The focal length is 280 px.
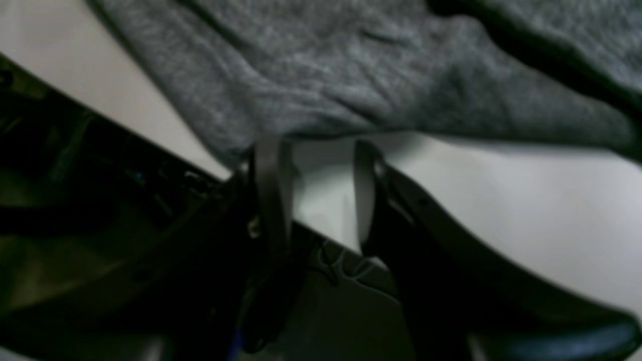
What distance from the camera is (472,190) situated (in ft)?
0.434

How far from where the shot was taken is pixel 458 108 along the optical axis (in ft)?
0.390

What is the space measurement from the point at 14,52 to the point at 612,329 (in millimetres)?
254

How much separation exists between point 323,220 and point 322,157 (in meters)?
0.031

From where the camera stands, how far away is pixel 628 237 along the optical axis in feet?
0.419

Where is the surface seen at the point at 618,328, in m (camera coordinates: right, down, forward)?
(0.047, 0.023, 0.042)

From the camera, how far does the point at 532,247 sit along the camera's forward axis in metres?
0.129

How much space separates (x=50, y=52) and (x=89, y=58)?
0.077 ft

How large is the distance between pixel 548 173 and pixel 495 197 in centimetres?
2.8

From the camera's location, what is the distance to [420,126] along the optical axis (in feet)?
0.399

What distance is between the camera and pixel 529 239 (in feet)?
0.424

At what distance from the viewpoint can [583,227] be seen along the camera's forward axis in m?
0.129

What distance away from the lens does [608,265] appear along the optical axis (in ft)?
0.417

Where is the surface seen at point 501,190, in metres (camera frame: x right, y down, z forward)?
(0.086, 0.005, 0.132)

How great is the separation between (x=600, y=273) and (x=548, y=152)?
0.202 ft

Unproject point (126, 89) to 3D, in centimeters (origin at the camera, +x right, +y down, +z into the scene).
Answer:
(-10.1, -4.7, 14.1)

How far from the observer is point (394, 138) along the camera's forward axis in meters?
0.123

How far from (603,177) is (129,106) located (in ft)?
0.779
